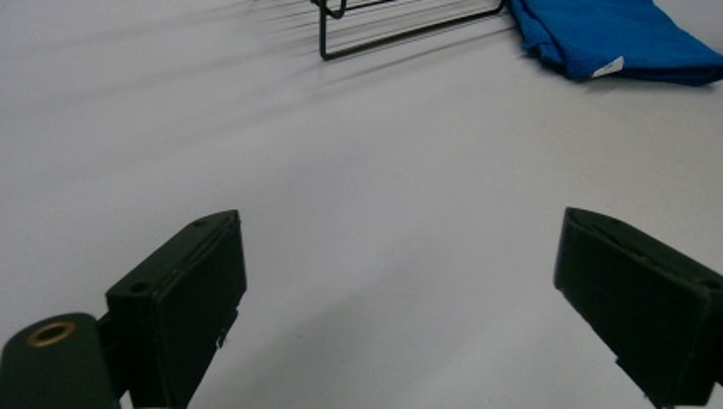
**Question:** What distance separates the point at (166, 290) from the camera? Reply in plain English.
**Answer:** The estimated depth of the point at (166, 290) from the camera is 6.4 centimetres.

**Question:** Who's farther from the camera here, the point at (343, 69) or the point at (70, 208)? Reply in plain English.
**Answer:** Ranking the point at (343, 69) and the point at (70, 208) by depth, the farther comes out as the point at (343, 69).

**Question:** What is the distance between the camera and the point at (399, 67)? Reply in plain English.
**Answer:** The point at (399, 67) has a depth from the camera of 26.7 centimetres.

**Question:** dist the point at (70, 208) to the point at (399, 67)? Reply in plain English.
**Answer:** The 3D distance between the point at (70, 208) and the point at (399, 67) comes to 21.4 centimetres.

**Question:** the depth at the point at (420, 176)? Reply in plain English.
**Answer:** The estimated depth of the point at (420, 176) from the camera is 20.0 centimetres.

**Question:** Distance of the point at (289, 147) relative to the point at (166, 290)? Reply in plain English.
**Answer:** As the crow flies, the point at (166, 290) to the point at (289, 147) is 14.7 centimetres.

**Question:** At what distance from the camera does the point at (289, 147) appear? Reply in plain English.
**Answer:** The z-distance from the camera to the point at (289, 147) is 20.3 centimetres.

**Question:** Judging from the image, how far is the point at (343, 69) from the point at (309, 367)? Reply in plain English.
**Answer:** The estimated distance from the point at (309, 367) to the point at (343, 69) is 19.7 centimetres.

